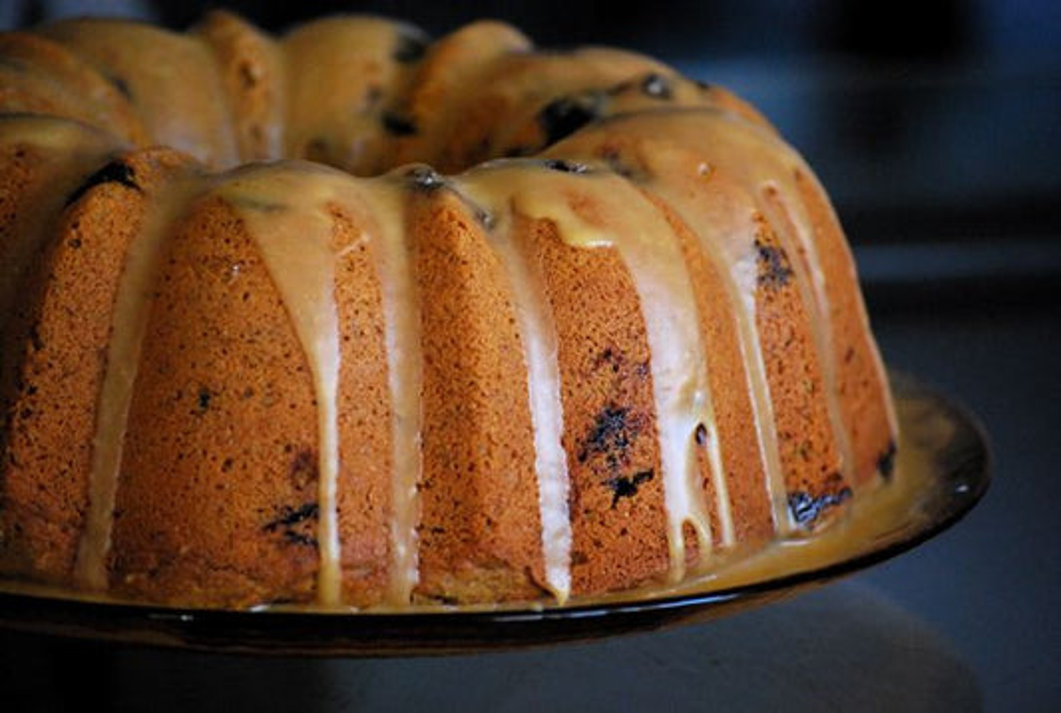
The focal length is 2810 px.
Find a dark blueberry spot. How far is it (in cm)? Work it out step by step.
Position in the image: (106, 178)
Endpoints: (66, 200), (132, 170)
Apparent span = √((132 - 66)² + (200 - 170)²) = 72 px
Real span ≈ 1.4 cm
Distance from the camera = focal length · real span / apparent span = 2810 · 1.4 / 72 = 54.6 cm
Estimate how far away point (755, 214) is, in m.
0.579
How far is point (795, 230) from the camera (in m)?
0.592
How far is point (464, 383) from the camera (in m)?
0.533
